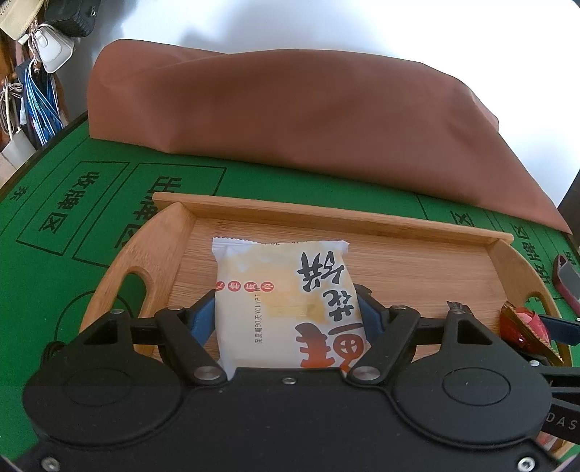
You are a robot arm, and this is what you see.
Q: Relative to the camera, is point (430, 34) nearer than point (360, 69)?
[A] Yes [B] No
A: [B] No
Q: At what distance from the camera does point (356, 143) appear?
[A] 30 cm [B] 44 cm
A: [A] 30 cm
Q: Please tell me the depth of point (317, 200) as seen from the camera.
[A] 50 cm [B] 91 cm [C] 28 cm
A: [C] 28 cm
Q: In terms of distance from the camera, does point (417, 295) exceed point (328, 88)?
[A] No [B] Yes
A: [A] No
